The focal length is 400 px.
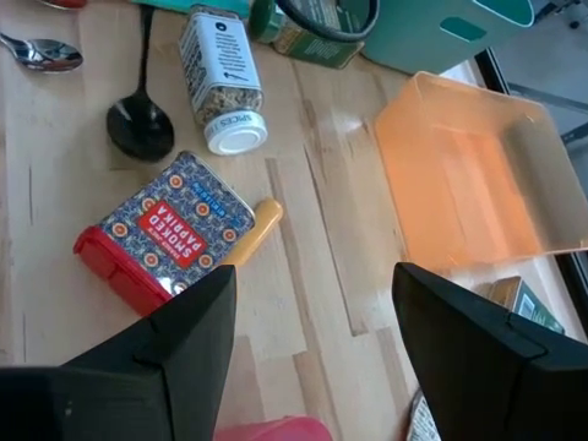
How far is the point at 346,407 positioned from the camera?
297 mm

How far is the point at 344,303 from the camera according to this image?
32.7cm

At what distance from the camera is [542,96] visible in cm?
285.6

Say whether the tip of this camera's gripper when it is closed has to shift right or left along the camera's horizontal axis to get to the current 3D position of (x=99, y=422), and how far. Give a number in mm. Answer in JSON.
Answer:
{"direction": "left", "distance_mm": 29}

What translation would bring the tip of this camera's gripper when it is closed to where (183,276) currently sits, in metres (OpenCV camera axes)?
(-0.070, 0.013, 0.111)

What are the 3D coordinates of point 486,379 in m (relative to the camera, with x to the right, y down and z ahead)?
(0.032, 0.027, 0.067)

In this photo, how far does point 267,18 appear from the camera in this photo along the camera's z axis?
1.130 feet

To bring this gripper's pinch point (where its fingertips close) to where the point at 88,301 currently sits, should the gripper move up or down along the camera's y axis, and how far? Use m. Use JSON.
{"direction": "down", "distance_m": 0.030}

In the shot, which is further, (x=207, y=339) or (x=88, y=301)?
(x=88, y=301)

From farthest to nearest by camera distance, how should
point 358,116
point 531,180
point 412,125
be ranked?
point 531,180 → point 358,116 → point 412,125

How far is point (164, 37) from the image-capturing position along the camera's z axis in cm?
32.0

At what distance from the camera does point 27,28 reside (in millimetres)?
264

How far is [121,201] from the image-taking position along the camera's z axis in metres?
0.26

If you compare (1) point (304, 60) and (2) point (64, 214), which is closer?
(2) point (64, 214)

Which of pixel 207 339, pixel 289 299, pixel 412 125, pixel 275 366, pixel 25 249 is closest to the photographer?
pixel 207 339

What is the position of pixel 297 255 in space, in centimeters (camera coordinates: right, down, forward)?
(0.2, 2.7, 31.8)

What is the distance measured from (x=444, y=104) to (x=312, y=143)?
0.17 m

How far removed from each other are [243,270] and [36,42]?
8.14 inches

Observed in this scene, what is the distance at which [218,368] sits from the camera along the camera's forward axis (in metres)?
0.09

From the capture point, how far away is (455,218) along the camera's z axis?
1.104ft

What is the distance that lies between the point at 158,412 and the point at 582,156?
3595 mm

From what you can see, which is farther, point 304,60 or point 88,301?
point 304,60

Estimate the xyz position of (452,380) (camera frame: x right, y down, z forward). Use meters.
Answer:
(0.031, 0.031, 0.079)

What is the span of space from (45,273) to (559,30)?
4428 millimetres

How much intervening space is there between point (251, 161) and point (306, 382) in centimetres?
17.4

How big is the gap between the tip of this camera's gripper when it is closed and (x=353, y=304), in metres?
0.23

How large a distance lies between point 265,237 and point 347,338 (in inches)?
4.10
